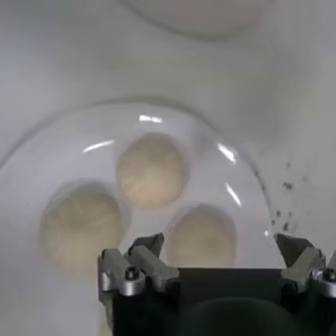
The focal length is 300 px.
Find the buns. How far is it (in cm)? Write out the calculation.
Pixel: (150, 170)
Edges: (122, 192), (180, 153)
Size in pixels = √((180 − 122)² + (192 − 153)²) = 70 px
Physical size ≈ 7.9 cm
Distance from the camera = focal length × physical size / size in pixels = 300 × 7.9 / 70 = 33.9 cm
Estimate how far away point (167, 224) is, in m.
0.343
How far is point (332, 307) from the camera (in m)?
0.139
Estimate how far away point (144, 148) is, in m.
0.344
